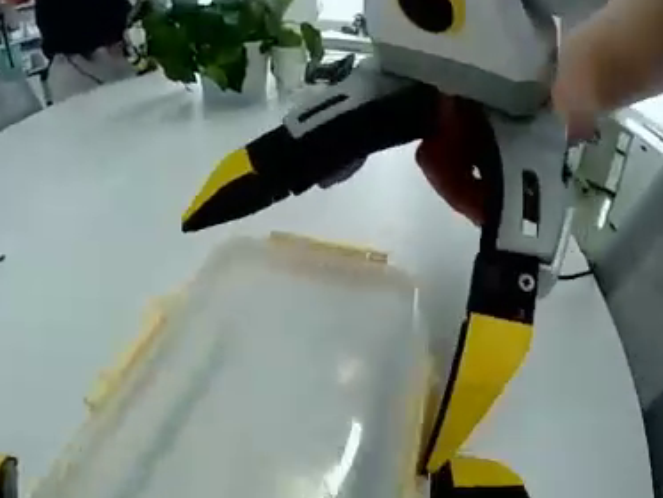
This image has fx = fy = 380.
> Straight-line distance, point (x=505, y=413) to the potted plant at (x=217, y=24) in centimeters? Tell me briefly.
Close to 67.7 cm.
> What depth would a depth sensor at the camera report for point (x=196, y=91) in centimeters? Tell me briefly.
Somewhere near 81.1 cm.
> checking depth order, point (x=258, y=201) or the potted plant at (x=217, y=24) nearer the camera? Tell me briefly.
That would be point (x=258, y=201).
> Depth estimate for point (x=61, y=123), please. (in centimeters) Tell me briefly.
64.3 cm.
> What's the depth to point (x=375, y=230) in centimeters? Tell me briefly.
About 34.3 cm.
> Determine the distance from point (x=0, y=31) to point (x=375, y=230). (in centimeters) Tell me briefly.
~471.3 cm
